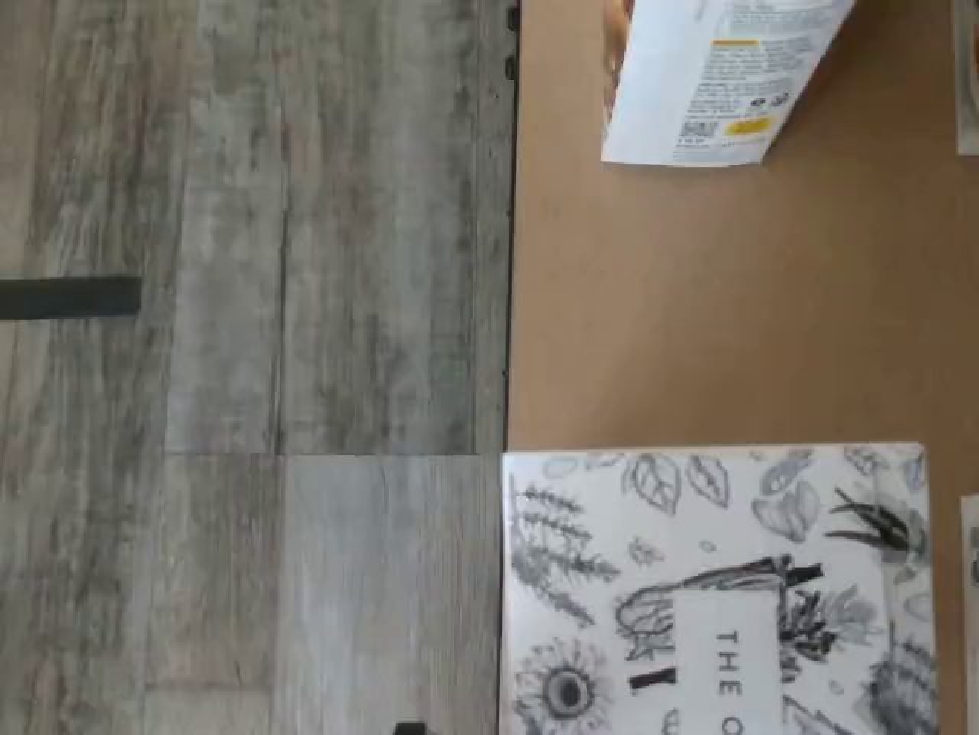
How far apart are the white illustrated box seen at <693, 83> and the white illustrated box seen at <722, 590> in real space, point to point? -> About 7.3 inches apart.
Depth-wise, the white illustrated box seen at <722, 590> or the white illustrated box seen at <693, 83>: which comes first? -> The white illustrated box seen at <722, 590> is closer to the camera.
